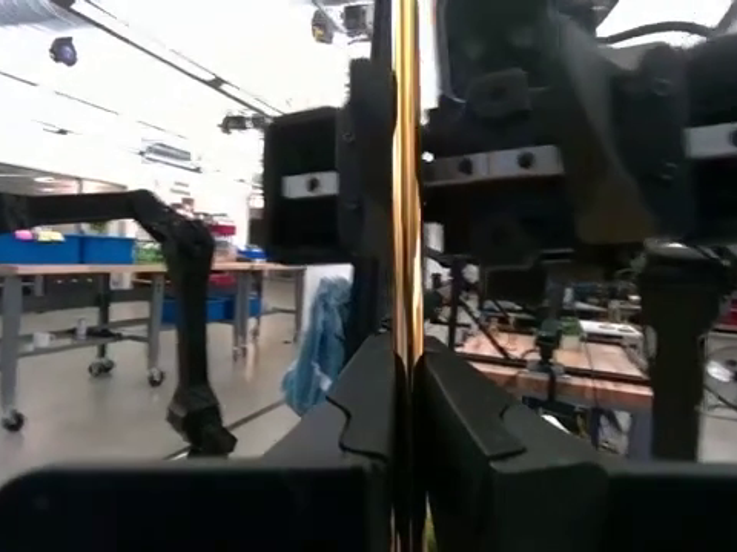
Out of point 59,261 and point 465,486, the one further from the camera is point 59,261.
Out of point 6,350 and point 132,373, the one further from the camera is point 132,373.
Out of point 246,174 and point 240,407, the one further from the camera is point 246,174.
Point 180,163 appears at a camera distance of 530 cm.
